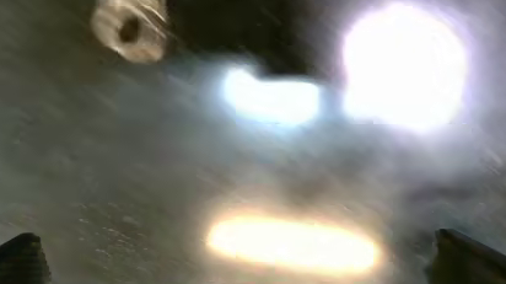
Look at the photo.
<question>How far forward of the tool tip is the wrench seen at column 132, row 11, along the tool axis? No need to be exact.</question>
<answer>Roughly 7 cm ahead of the tips.</answer>
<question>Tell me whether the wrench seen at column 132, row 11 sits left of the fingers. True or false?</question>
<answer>True</answer>
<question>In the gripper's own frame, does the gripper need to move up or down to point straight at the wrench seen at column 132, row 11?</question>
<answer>You'd move up.</answer>
